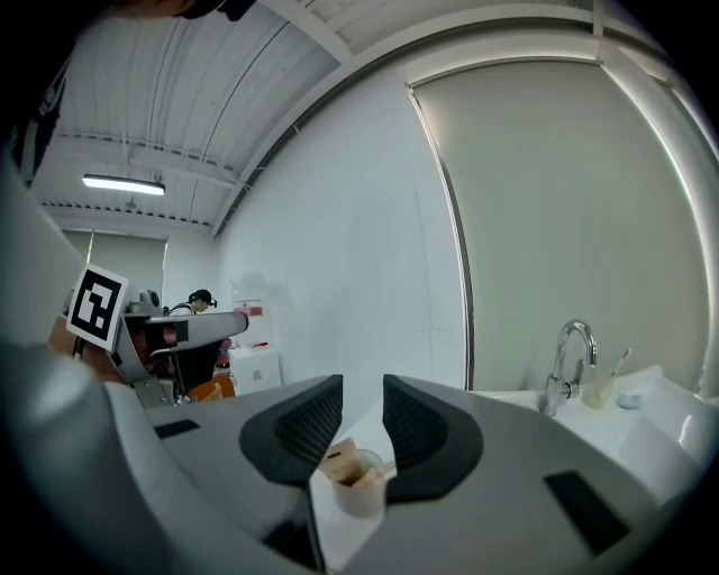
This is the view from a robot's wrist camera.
pixel (480, 289) distance from lens (cm): 57.7
pixel (340, 157)/pixel (460, 243) farther from lens: pixel (340, 157)
distance camera to pixel (372, 335) (cm): 64.3
